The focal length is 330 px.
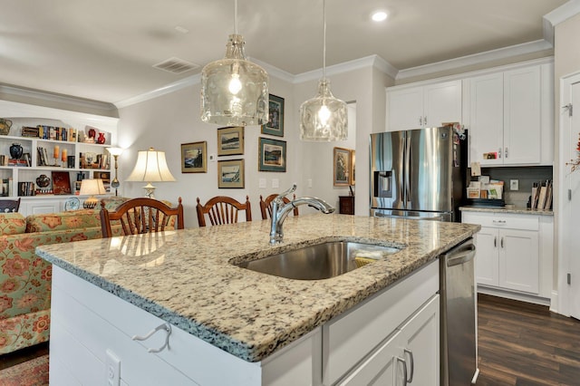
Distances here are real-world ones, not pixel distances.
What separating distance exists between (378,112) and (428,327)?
124 inches

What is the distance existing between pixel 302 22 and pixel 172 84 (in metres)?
2.60

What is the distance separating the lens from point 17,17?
9.61 ft

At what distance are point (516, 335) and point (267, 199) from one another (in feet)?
6.91

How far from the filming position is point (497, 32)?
10.4 ft

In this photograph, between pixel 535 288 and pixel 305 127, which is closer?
pixel 305 127

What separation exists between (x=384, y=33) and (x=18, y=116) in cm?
537

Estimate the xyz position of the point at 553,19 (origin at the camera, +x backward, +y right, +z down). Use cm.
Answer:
(-285, 225, -148)

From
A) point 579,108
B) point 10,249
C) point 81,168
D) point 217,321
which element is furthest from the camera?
point 81,168

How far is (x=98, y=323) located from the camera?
958mm

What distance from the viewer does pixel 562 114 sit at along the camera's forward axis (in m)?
2.83

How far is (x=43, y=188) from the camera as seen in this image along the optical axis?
5.46 meters

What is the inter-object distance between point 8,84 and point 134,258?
5.57 metres

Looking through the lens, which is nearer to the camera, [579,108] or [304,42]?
[579,108]

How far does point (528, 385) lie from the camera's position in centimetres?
186

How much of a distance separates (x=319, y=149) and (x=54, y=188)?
448 cm

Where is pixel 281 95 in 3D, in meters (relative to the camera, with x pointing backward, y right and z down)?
(-4.31, -0.11, -1.26)

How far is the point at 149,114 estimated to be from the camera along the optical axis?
17.7ft

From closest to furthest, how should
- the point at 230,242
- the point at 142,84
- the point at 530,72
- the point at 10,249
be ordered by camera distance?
the point at 230,242
the point at 10,249
the point at 530,72
the point at 142,84

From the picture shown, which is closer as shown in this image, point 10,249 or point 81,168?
point 10,249

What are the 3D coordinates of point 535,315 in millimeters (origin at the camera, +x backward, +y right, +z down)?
(-2844, 2086, 1045)

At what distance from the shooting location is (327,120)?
2150 millimetres

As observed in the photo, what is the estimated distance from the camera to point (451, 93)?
146 inches
